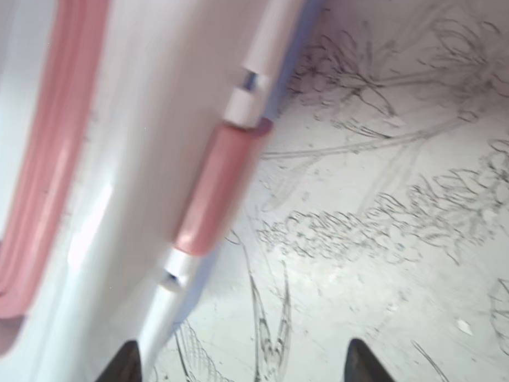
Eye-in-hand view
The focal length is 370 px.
how long is the pink latch @ (x=219, y=189)
Answer in centimetres. Just the number.
=> 5.0
What is the depth value of the pink latch @ (x=219, y=189) (centimetres)? Just the number.
=> 13.1
